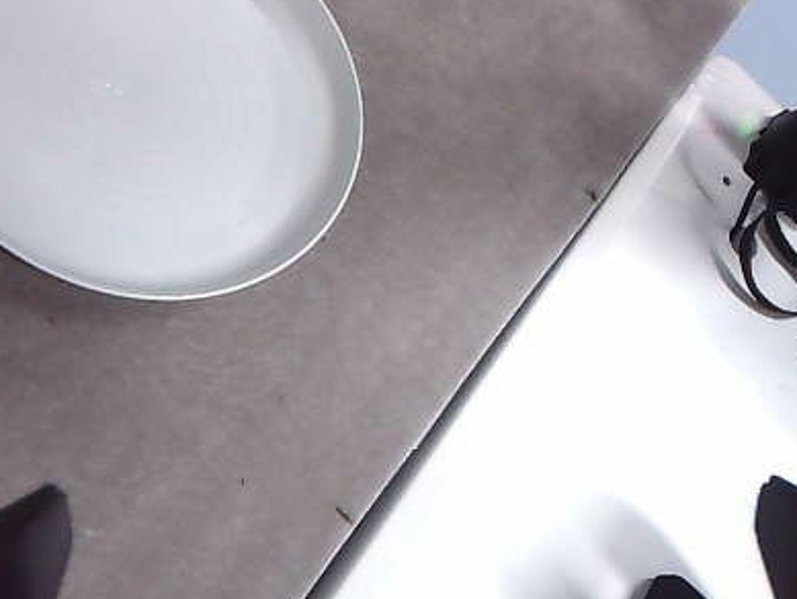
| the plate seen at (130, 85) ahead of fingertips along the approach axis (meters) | 0.296 |
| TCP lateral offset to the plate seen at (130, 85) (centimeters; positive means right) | -12.3 |
